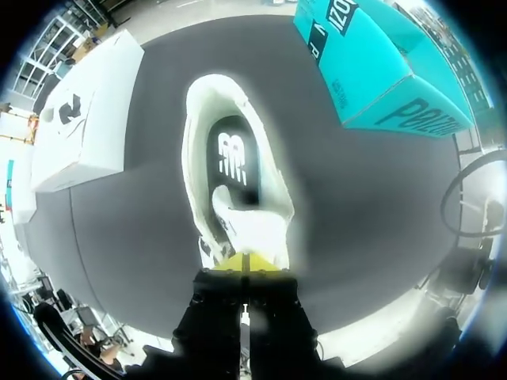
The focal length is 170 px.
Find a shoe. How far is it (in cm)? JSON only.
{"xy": [226, 150], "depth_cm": 17.9}
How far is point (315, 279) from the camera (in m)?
0.217
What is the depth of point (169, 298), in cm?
22.4
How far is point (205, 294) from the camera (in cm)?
6.5
